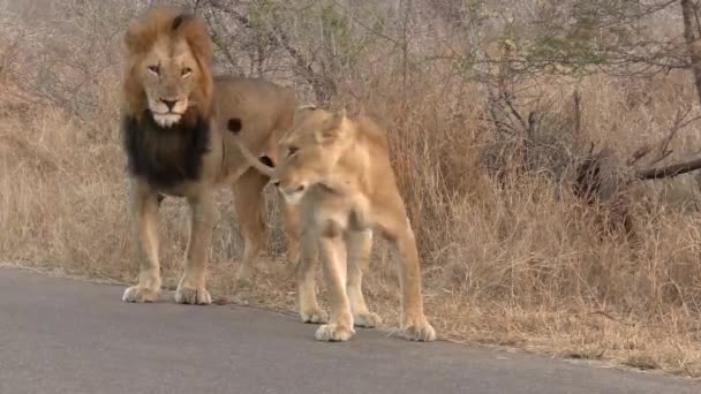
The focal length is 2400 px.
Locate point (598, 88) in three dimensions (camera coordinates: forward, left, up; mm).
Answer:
(21406, -2218, 973)

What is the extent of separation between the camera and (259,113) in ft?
54.6

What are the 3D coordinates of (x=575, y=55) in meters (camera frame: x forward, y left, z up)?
(18.17, -1.71, 1.07)

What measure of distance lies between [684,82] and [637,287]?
7027 mm

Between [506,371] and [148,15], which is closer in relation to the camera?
[506,371]

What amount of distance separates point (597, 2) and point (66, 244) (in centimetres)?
441

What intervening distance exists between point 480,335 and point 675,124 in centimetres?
657

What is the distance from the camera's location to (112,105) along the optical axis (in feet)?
86.2

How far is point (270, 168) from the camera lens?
15.1 m

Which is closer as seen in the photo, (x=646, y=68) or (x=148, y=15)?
(x=148, y=15)

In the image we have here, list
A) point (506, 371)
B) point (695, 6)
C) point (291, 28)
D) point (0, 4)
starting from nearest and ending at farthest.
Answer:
point (506, 371)
point (695, 6)
point (291, 28)
point (0, 4)

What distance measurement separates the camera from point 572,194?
17281 mm

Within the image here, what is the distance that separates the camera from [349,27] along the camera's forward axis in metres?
20.7

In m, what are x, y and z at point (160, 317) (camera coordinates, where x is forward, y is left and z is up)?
(13.77, 1.09, -0.69)

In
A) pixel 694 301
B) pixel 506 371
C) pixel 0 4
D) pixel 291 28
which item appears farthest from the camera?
pixel 0 4

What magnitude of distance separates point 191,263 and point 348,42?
5.76m

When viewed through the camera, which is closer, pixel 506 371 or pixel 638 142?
pixel 506 371

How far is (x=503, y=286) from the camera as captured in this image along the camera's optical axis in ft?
50.1

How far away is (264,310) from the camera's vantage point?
1458 cm

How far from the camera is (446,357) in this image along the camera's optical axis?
37.9ft

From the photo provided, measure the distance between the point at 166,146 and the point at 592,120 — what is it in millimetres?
5521

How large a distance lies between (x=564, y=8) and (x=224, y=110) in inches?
167

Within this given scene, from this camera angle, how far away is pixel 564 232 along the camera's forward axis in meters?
16.3
